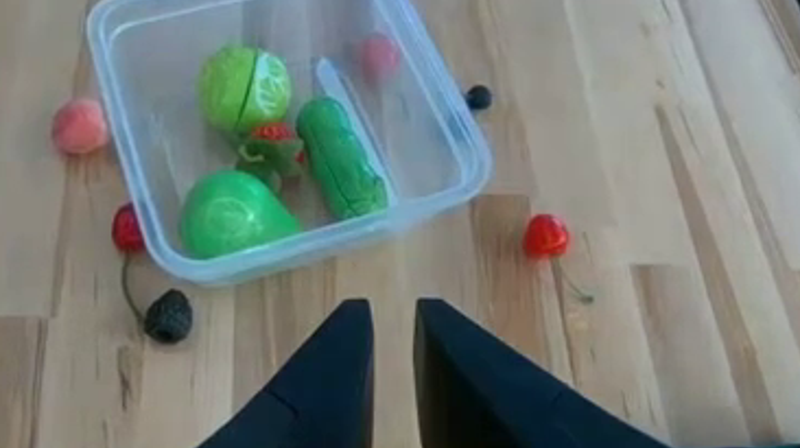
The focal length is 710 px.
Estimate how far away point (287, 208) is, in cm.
39.5
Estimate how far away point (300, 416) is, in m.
0.07
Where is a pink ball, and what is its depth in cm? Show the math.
Pixel: (77, 125)
Edges: (69, 100), (87, 154)
Size in pixels = √((87 - 69)² + (154 - 100)²) = 57 px
True size ≈ 3.2 cm
Depth = focal length × true size / size in pixels = 710 × 3.2 / 57 = 39.9 cm
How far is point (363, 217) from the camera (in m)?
0.34
